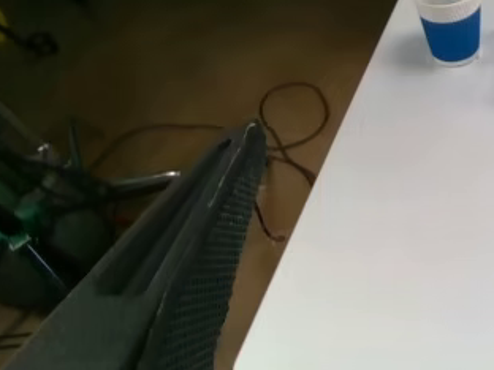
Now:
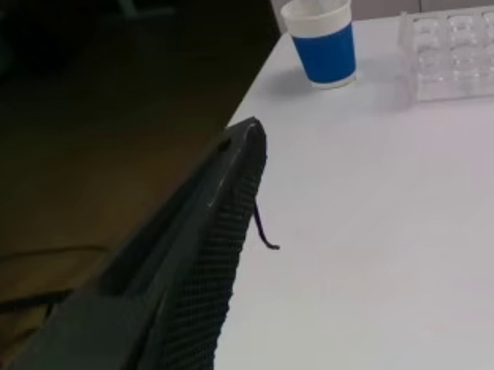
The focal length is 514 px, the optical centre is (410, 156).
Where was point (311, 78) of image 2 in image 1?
[434, 54]
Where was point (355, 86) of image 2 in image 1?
[477, 66]
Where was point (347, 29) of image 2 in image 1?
[475, 15]
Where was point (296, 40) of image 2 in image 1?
[424, 20]
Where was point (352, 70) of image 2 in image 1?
[475, 50]
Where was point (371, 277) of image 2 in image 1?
[477, 298]
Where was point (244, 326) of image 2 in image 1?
[368, 322]
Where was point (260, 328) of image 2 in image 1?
[381, 327]
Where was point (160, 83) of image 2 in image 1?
out of view
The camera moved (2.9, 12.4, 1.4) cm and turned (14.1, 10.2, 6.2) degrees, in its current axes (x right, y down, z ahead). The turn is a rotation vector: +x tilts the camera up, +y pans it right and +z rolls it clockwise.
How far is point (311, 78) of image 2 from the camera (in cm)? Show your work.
In image 1: (434, 54)
Lens distortion: small
With the camera's turn undone = (434, 54) rotated by (-14.1, -10.2, -6.2) degrees = (338, 185)
Parallax in y = 185 - 78 = 107 px
Pixels from centre = 185 - 156 = 29 px
Depth = (focal length · move down - pixels from centre · move ahead) / parallax = (514 · 12.4 - 29 · 1.4) / 107 = (6373.6 - 40.6) / 107 = 6333 / 107 = 59.2 cm
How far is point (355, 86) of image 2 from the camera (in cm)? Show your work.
In image 1: (477, 66)
Lens distortion: small
With the camera's turn undone = (477, 66) rotated by (-14.1, -10.2, -6.2) degrees = (381, 192)
Parallax in y = 192 - 86 = 106 px
Pixels from centre = 192 - 156 = 36 px
Depth = (focal length · move down - pixels from centre · move ahead) / parallax = (514 · 12.4 - 36 · 1.4) / 106 = (6373.6 - 50.4) / 106 = 6323.2 / 106 = 59.7 cm
